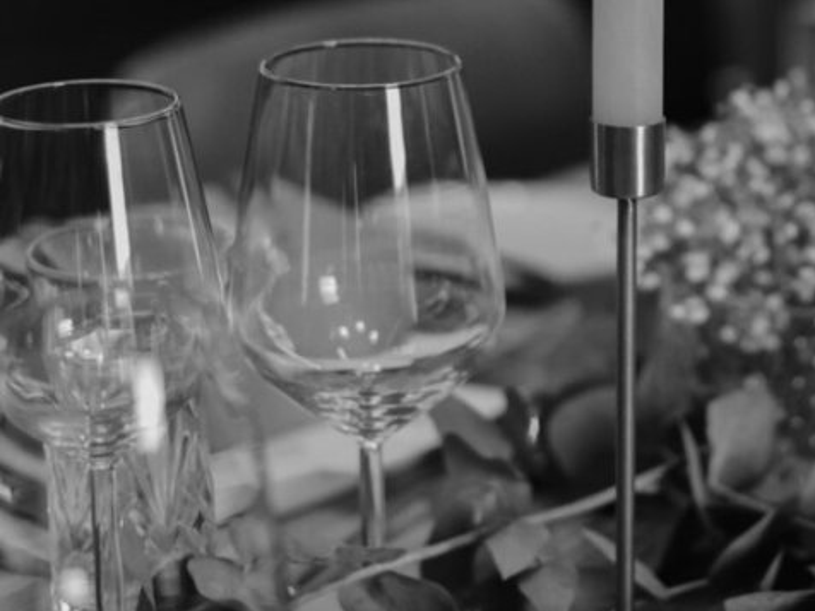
The physical width of the wine glass at pixel (x=363, y=240) comes out to 3.5 inches.
The estimated depth of the wine glass at pixel (x=363, y=240) from the camera is 47.7 inches.
The metal candlestick holder is at a depth of 44.0 inches.
